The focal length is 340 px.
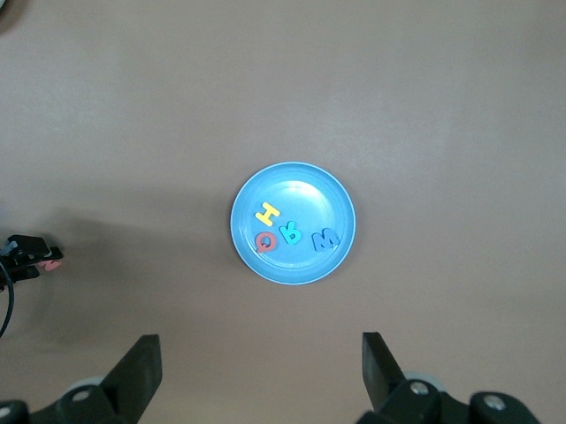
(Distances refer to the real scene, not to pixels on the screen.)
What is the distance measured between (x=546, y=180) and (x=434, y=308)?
277 millimetres

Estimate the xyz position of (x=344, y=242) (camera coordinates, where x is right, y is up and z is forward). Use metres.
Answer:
(0.096, -0.047, 0.555)

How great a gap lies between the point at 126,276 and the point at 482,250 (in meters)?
0.604

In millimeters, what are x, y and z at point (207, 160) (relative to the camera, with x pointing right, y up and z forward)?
(-126, 86, 557)

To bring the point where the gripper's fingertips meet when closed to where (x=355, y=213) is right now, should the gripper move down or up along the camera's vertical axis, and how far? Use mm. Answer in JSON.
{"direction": "up", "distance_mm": 60}

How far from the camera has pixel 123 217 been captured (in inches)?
22.45

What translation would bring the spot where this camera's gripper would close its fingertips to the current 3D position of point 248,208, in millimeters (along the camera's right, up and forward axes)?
(-49, 69, 393)

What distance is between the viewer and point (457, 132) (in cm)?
54.4

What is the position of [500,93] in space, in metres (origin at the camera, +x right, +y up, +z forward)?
(0.341, 0.190, 0.535)

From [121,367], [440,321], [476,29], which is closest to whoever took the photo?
[121,367]

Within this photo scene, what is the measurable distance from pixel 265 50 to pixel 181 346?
1.695 feet

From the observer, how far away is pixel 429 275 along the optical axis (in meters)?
0.575

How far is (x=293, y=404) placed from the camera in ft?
1.999

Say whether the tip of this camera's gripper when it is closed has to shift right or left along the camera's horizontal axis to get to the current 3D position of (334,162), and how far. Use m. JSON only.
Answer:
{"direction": "right", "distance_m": 0.091}

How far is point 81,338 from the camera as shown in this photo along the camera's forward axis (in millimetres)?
600

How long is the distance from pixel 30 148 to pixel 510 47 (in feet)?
2.577

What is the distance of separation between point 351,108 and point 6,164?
57.4 cm

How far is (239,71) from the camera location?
538 millimetres

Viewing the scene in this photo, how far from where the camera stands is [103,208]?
569 mm

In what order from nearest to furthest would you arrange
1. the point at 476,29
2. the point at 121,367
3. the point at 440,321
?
the point at 121,367 < the point at 476,29 < the point at 440,321

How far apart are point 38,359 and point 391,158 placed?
2.319 ft

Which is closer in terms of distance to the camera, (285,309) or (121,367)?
(121,367)

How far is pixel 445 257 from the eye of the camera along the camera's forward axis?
57.0 cm

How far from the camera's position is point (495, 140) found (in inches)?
21.43

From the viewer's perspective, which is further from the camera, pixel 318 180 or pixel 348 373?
pixel 348 373

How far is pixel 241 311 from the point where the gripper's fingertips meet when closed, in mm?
443
